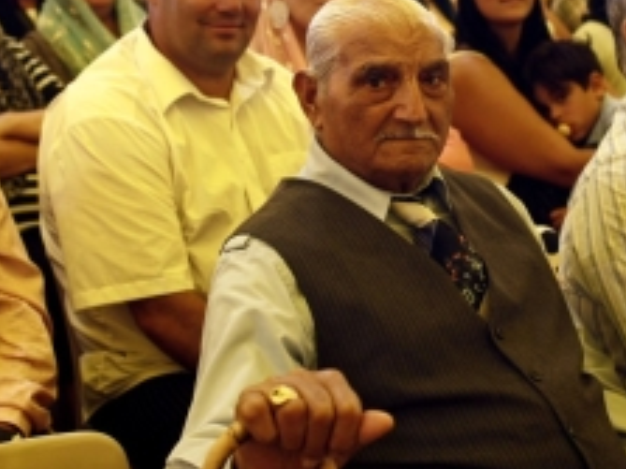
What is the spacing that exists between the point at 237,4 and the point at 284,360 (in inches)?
38.9

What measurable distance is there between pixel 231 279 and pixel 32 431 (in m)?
0.60

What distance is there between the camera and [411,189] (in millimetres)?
1962

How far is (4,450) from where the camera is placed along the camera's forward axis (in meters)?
1.72

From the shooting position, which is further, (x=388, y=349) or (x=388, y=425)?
(x=388, y=349)

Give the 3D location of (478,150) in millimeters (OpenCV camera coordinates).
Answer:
(359, -183, 3317)

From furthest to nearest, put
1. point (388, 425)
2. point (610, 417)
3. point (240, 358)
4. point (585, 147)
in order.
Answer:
point (585, 147), point (610, 417), point (240, 358), point (388, 425)

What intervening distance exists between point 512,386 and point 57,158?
0.95 m

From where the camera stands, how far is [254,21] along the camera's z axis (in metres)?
2.64

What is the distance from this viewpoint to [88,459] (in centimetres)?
175

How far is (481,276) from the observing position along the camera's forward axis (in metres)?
1.95

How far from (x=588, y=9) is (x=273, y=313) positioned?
2.84m

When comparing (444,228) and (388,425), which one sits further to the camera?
(444,228)

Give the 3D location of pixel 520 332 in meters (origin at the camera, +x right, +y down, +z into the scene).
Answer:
(0.26, 0.12, 1.93)

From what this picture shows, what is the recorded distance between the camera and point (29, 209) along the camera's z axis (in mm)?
3222

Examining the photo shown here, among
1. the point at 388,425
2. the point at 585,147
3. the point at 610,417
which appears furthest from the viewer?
the point at 585,147

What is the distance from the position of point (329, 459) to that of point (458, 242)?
0.50 m

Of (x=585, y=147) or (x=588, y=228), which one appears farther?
(x=585, y=147)

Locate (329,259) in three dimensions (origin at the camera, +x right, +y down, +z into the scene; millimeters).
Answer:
(21, 30, 1847)

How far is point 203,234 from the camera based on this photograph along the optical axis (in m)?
2.51

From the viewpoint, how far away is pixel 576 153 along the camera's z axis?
3.26 meters

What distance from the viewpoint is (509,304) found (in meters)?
1.94

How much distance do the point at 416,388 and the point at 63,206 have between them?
844 mm
